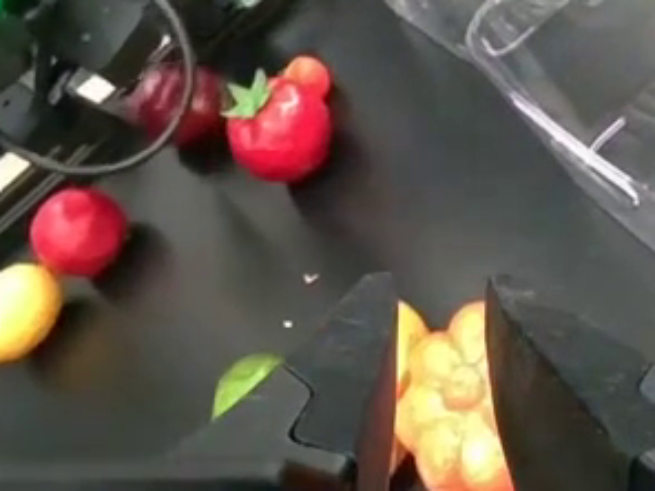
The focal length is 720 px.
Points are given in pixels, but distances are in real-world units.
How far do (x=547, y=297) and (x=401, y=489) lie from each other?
0.112 meters

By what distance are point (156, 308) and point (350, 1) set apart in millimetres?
292

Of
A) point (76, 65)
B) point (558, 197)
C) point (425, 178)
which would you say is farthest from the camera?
point (76, 65)

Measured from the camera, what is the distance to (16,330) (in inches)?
21.79

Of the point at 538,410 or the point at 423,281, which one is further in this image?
the point at 423,281

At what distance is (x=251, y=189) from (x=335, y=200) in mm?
87

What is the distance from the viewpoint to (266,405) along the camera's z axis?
0.225 ft

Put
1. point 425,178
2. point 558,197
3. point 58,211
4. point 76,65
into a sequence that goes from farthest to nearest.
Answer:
point 58,211
point 76,65
point 425,178
point 558,197

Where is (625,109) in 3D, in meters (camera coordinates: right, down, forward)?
(0.158, -0.072, 0.367)

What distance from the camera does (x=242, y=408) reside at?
0.069 metres

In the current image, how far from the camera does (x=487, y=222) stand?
1.259 feet

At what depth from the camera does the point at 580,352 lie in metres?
0.078

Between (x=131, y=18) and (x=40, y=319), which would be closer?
(x=131, y=18)

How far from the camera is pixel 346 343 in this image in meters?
0.082

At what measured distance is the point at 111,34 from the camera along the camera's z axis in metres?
0.432

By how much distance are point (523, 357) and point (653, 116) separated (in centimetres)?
31.5

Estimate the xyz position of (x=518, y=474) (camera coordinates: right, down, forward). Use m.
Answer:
(0.024, 0.029, 0.091)

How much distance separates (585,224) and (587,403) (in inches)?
11.80

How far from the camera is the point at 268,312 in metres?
0.449

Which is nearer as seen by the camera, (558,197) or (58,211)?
(558,197)

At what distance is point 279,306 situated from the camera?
0.446 metres

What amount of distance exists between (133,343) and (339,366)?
0.461 m

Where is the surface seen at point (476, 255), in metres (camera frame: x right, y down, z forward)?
(0.079, 0.005, 0.378)
